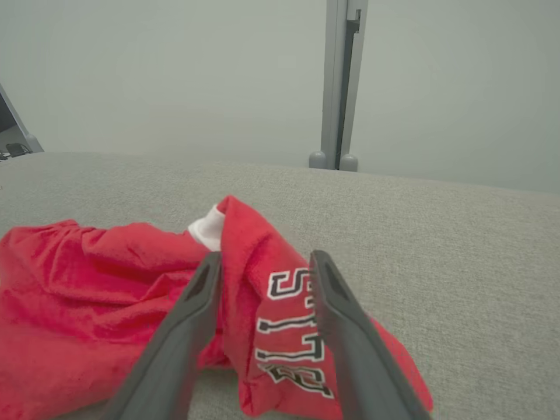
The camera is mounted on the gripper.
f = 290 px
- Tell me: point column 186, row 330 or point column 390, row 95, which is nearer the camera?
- point column 186, row 330
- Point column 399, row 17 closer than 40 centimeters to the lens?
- no
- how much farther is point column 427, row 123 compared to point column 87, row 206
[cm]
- 28.4 centimeters
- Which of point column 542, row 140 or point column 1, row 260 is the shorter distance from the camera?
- point column 1, row 260
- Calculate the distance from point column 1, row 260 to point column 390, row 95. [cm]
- 62.2 centimeters
